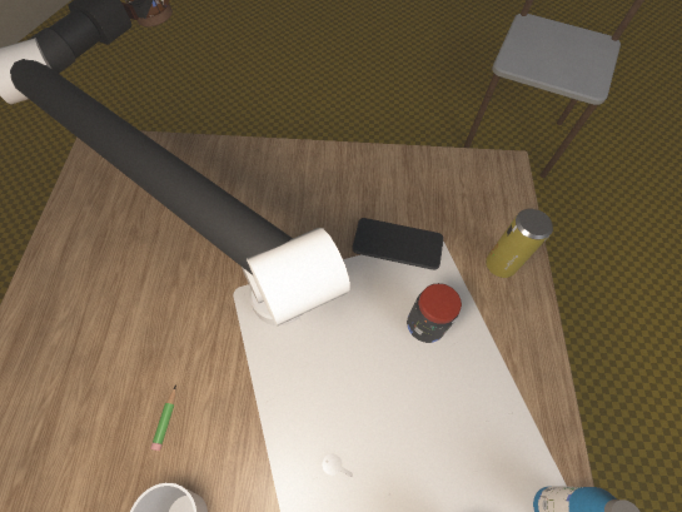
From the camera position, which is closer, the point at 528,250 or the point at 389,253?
the point at 528,250

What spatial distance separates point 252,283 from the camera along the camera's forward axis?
548 mm

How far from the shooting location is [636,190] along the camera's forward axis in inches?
79.96

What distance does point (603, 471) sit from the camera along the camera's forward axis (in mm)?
1440

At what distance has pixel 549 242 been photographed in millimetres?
1876

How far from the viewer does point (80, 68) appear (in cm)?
232.4

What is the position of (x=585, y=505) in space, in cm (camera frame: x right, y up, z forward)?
(26.6, -27.1, 46.2)

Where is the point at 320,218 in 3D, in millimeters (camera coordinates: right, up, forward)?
(-37, 69, 769)

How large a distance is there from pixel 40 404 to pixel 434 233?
68.0cm

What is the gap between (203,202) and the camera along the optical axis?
1.395 ft

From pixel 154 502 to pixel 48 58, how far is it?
635mm

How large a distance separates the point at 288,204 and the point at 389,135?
150.0 cm

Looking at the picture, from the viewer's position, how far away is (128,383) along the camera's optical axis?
612 mm

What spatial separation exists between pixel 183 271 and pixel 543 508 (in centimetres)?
62.7

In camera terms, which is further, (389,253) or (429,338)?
(389,253)

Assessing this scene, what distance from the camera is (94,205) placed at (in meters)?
0.764
